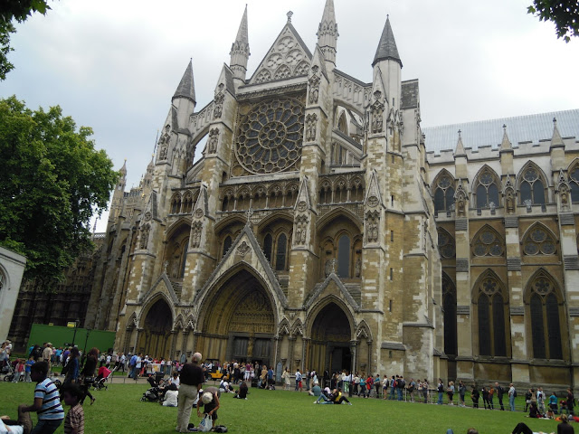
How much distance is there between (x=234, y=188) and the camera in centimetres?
3125

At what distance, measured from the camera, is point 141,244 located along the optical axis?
1241 inches

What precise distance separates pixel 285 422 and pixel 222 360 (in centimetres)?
1849

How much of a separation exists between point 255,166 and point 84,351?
15.7 meters

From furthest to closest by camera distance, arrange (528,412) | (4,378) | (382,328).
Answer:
(382,328) > (528,412) > (4,378)

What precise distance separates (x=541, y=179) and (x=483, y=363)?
15.3 meters

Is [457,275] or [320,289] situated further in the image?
[457,275]

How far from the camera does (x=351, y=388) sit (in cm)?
2252

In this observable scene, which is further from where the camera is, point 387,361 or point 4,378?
point 387,361

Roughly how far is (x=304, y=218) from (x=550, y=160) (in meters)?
22.5

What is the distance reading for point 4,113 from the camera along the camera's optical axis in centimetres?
2608

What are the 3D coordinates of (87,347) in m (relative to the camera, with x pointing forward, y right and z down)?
(29.94, -12.72, 8.22)

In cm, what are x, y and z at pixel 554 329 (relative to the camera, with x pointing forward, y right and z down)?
(3216, 1788, 761)

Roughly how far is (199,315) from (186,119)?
1512 centimetres

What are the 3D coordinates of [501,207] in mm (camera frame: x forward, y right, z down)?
(36375, 16218, -726)

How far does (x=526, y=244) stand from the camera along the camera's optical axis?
3453cm

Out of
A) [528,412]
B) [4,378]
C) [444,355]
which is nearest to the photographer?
[4,378]

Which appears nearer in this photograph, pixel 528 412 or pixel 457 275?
pixel 528 412

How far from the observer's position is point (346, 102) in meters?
31.1

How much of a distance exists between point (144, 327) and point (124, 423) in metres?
21.1

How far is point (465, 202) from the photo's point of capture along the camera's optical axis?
36.6 m

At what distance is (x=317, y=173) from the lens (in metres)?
28.7

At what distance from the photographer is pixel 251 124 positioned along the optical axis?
33.5 metres
